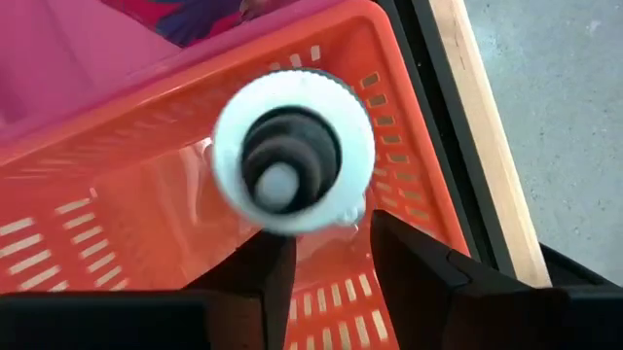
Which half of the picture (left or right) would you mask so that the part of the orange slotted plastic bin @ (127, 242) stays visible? right
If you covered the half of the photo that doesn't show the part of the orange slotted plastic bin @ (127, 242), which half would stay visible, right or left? left
